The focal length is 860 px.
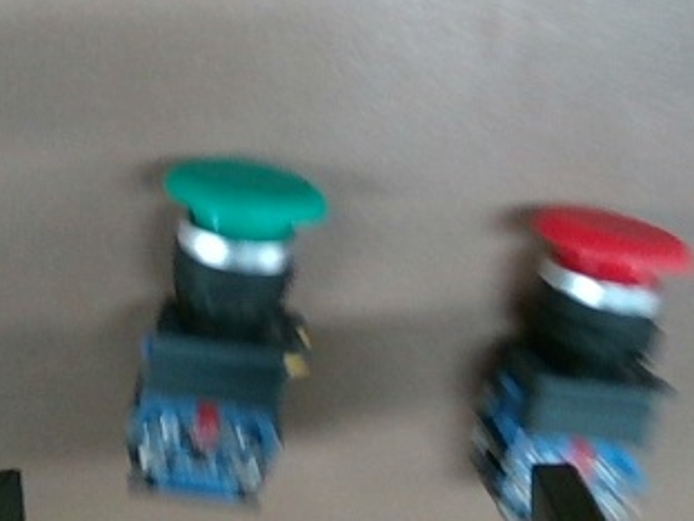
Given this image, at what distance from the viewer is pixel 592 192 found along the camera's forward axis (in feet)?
0.758

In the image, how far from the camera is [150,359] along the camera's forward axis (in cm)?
20.3

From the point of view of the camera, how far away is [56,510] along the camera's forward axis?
239 mm

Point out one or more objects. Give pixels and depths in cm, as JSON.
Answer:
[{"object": "red button", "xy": [590, 361], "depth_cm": 21.7}]

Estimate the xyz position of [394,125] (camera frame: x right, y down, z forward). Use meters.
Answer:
(0.012, -0.035, 0.220)

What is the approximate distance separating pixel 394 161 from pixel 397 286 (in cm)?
3.4

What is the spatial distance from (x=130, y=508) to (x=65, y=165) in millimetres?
95

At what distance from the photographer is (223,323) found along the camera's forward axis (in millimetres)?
205

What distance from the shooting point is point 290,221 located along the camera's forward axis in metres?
0.196

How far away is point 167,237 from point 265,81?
0.047 meters

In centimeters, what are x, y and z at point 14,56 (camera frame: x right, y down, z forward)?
(-8.2, -5.0, 20.5)

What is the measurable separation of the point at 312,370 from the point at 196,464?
0.138ft

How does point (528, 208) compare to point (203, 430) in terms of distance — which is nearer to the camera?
point (203, 430)

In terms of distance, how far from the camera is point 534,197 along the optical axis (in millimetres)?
229

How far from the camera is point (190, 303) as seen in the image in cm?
20.3

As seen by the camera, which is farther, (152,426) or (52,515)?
(52,515)

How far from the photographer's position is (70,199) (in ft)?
0.710
